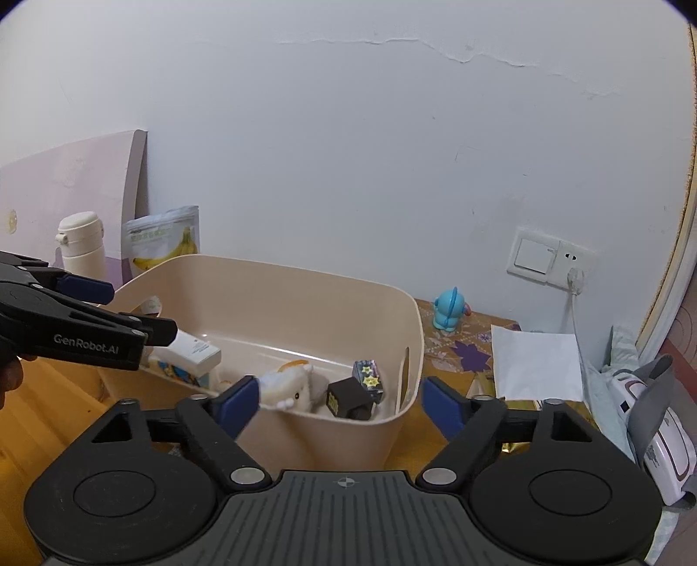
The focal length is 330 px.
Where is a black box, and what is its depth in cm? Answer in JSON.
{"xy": [347, 398], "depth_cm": 31.6}
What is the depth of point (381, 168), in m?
0.513
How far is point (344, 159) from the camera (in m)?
0.518
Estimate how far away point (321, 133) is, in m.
0.506
